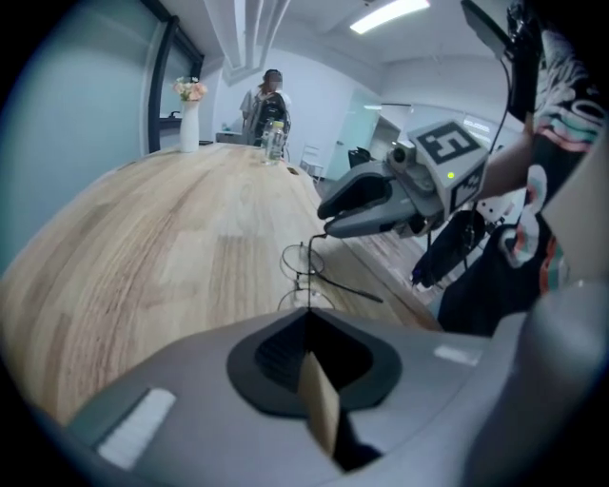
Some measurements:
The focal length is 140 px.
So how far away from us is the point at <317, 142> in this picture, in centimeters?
That's 299cm.
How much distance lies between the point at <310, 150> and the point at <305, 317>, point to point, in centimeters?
They're about 367cm apart.
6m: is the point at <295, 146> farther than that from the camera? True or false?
false
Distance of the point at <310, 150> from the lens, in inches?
Around 121in.
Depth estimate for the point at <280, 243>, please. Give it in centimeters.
Close to 19cm.
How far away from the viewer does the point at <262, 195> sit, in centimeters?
30cm, roughly.
